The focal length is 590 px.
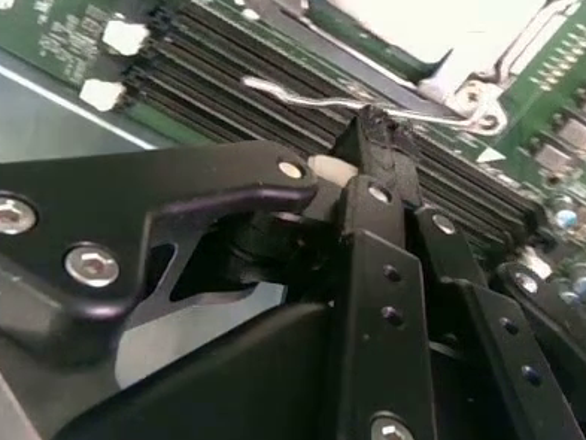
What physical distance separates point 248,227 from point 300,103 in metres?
0.087

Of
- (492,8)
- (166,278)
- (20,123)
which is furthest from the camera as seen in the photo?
(20,123)

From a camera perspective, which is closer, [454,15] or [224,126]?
[454,15]

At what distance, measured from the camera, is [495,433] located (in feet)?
0.250

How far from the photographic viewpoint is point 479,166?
0.191 metres

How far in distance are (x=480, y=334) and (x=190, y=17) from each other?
0.409 ft

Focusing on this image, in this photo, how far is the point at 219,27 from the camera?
0.171 meters

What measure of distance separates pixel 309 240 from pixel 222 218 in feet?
0.056

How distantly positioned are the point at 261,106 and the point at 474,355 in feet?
0.391

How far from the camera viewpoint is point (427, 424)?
0.068 m

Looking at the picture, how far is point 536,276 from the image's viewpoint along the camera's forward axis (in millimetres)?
121

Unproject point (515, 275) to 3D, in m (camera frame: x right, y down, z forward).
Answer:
(0.044, 0.011, 0.117)

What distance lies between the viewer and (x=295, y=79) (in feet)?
0.588

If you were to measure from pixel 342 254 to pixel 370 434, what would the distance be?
37 millimetres

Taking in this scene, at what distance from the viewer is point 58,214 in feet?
0.250

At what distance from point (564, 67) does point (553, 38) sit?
1.0 centimetres

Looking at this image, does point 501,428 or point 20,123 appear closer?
point 501,428

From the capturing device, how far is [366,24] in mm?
160

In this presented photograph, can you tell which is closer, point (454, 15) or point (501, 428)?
point (501, 428)

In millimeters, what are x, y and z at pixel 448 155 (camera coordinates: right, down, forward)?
(50, -21, 189)

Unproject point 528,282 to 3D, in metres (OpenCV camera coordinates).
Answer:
(0.047, 0.013, 0.116)

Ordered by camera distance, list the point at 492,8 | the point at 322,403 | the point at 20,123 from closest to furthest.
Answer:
the point at 322,403
the point at 492,8
the point at 20,123

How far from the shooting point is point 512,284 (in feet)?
0.369
